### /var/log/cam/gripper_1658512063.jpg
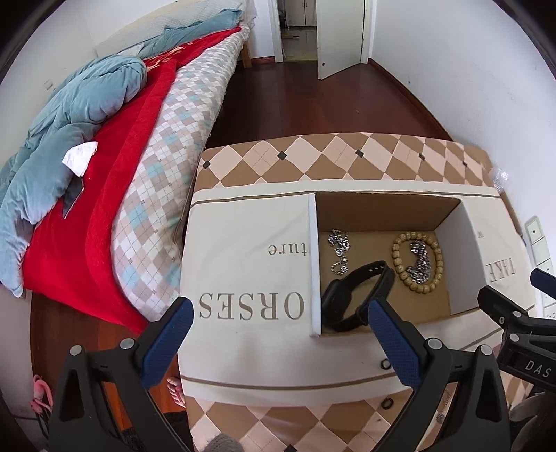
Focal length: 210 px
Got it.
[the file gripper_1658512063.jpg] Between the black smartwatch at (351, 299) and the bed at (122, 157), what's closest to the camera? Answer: The black smartwatch
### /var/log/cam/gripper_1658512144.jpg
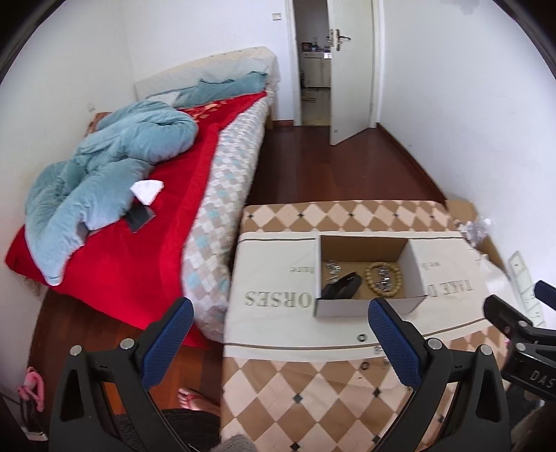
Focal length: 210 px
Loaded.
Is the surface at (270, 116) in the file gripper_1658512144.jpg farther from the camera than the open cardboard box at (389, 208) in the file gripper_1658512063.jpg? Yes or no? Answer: Yes
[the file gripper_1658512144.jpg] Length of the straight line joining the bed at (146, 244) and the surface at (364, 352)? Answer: 47.3cm
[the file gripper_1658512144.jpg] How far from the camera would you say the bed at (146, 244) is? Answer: 40.2cm
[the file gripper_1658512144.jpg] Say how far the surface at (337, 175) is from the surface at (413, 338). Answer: 147.1cm
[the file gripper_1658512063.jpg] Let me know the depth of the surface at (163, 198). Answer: 29.8cm
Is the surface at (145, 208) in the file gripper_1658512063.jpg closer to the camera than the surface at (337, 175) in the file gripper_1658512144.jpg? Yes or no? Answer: Yes
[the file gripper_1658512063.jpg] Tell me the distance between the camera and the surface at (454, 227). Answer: 18.6cm
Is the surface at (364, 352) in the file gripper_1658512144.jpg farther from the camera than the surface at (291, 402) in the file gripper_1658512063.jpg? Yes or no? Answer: Yes
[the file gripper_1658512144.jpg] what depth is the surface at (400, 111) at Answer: 147.1cm
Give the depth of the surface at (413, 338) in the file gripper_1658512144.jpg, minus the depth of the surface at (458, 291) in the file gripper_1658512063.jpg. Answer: -10.7cm
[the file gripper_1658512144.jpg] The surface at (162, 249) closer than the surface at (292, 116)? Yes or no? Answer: Yes
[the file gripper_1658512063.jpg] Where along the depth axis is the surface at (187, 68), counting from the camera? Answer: 51.3cm
